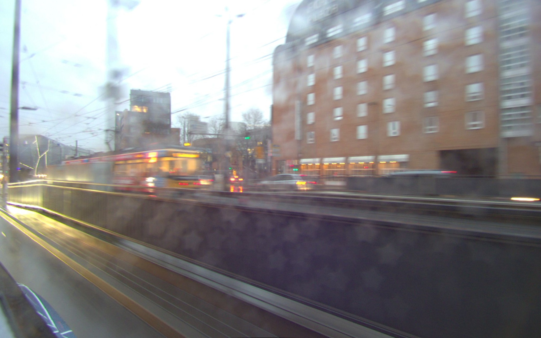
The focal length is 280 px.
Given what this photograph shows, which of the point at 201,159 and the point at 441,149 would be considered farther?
the point at 441,149

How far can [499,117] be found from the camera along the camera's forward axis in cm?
2642

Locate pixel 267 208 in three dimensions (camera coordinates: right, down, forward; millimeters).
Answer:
(56, 1691, 12070)

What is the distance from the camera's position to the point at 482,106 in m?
27.3

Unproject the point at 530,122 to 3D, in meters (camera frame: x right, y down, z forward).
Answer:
(23.53, -3.97, 25.05)

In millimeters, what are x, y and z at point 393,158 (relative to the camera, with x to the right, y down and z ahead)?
(14738, -1096, 32633)

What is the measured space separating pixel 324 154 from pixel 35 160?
79.5 m

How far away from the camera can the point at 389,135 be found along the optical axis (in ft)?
110

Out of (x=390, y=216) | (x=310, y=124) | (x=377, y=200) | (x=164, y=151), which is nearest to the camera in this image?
(x=390, y=216)

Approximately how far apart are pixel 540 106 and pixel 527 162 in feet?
15.9

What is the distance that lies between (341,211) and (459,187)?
5.56 m

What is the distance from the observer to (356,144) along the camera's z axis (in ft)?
118

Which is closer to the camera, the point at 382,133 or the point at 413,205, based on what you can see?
the point at 413,205

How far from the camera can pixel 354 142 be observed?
3627 centimetres

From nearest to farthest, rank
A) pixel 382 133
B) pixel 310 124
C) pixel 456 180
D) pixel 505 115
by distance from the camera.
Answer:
1. pixel 456 180
2. pixel 505 115
3. pixel 382 133
4. pixel 310 124

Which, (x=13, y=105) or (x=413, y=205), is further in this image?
(x=13, y=105)

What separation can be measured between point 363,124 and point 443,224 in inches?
1154

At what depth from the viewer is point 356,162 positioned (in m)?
35.7

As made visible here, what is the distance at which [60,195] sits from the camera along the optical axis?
23.5 ft

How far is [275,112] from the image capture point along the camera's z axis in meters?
45.9

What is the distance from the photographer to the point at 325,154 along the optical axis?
1538 inches

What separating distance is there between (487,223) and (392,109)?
27088mm

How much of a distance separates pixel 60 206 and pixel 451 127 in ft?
109
